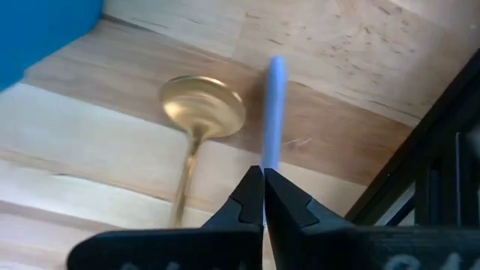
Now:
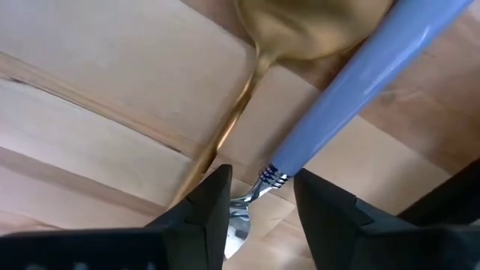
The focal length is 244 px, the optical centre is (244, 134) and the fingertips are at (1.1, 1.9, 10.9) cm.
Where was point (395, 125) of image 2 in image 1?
[304, 161]
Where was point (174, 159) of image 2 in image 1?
[162, 204]
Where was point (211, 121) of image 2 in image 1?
[177, 178]
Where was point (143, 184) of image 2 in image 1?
[148, 222]
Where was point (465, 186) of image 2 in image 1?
[374, 193]
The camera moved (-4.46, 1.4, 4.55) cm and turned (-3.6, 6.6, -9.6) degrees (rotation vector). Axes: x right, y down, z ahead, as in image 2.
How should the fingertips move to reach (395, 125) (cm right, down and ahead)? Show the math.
Same point in image 1: (304, 161)
Lens distortion: small
Corrected for the turn = (304, 161) rotated by (3.6, -6.6, 9.6) degrees = (271, 152)
Parallax in x = 271 - 395 = -124 px
Pixels from centre = 271 - 244 = 27 px
Depth = (focal length × move right - pixels from centre × move ahead) / parallax = (244 × (-4.46) - 27 × 4.55) / (-124) = (-1088.24 - 122.85) / (-124) = -1211.09 / (-124) = 9.8 cm
Right of the camera = (x - centre x) × depth / focal length = (395 - 244) × 9.8 / 244 = 6.1 cm
Down from the camera = (y - centre y) × depth / focal length = (125 - 134) × 9.8 / 244 = -0.4 cm
From the fingertips = (right, down, depth) - fingertips = (6.1, -0.4, 9.8) - (1.1, 1.9, 10.9) = (5.0, -2.3, -1.1) cm
Between the fingers? no
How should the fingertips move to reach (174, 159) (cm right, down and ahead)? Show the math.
Same point in image 1: (162, 204)
Lens distortion: small
Corrected for the turn = (162, 204) rotated by (3.6, -6.6, 9.6) degrees = (121, 173)
Parallax in x = 121 - 174 = -53 px
Pixels from centre = 121 - 244 = -123 px
Depth = (focal length × move right - pixels from centre × move ahead) / parallax = (244 × (-4.46) - (-123) × 4.55) / (-53) = (-1088.24 - (-559.65)) / (-53) = -528.59 / (-53) = 10.0 cm
Right of the camera = (x - centre x) × depth / focal length = (174 - 244) × 10.0 / 244 = -2.9 cm
Down from the camera = (y - centre y) × depth / focal length = (159 - 134) × 10.0 / 244 = 1.0 cm
From the fingertips = (right, down, depth) - fingertips = (-2.9, 1.0, 10.0) - (1.1, 1.9, 10.9) = (-4.0, -0.9, -0.9) cm
Between the fingers? maybe
